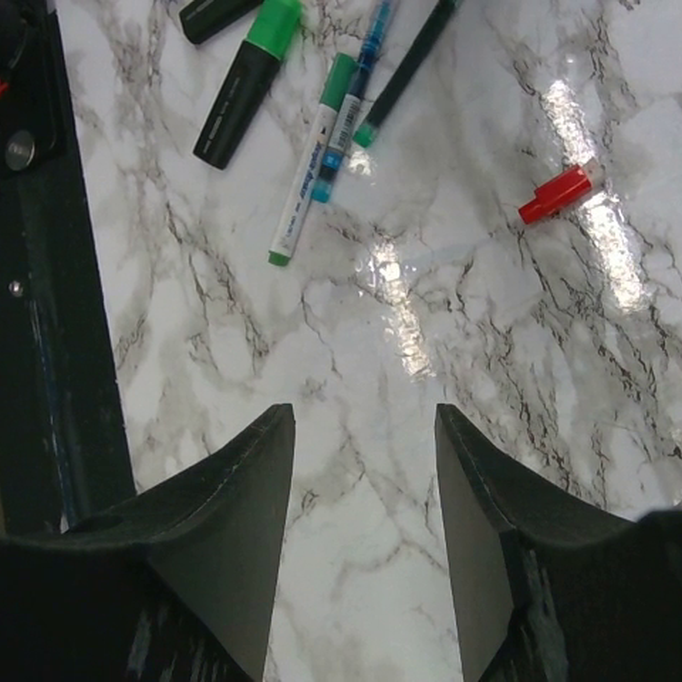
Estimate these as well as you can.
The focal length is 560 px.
Operator: whats the distance gripper tips -> the green cap at 276,24
Robot: about 0.269 metres
Operator: Is my end effector aligned on the green-capped highlighter at 260,56 inside 0.045 metres?
Robot: no
Operator: To get my fingers lined up with the red cap at 567,188, which way and how far do I move sideways?
Robot: right: 0.090 metres
Operator: What depth would a depth sensor at the camera report for the white pen at 345,64?
Robot: about 0.306 metres
Operator: hmm, the white pen at 345,64... left of my hand or right?
Robot: left
Operator: Find the distance between the green-capped highlighter at 260,56 and the camera.
Robot: about 0.319 metres
